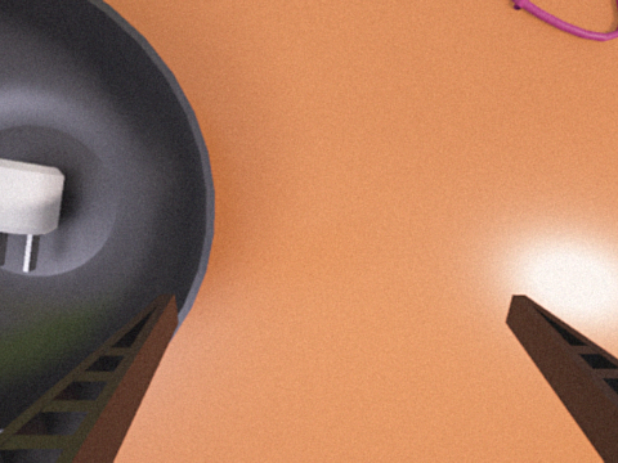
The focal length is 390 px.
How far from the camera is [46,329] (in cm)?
17.9

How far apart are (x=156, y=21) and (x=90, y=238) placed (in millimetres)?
106

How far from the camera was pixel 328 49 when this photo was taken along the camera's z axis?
0.635 feet

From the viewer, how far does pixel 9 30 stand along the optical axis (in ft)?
0.52

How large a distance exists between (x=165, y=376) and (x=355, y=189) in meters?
0.14

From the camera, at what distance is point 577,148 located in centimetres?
21.2

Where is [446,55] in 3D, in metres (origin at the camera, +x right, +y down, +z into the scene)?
(0.071, -0.091, 0.200)

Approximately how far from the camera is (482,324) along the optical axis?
0.21m

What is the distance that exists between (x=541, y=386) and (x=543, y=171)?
0.12 metres

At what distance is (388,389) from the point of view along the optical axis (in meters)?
0.21

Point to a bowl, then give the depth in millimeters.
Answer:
(111, 208), 186 millimeters

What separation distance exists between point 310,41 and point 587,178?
17.0cm

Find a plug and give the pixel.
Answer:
(18, 205)

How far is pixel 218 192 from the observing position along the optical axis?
194 mm

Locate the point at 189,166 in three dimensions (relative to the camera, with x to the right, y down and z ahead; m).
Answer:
(-0.049, -0.027, 0.163)

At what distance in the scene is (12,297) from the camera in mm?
183
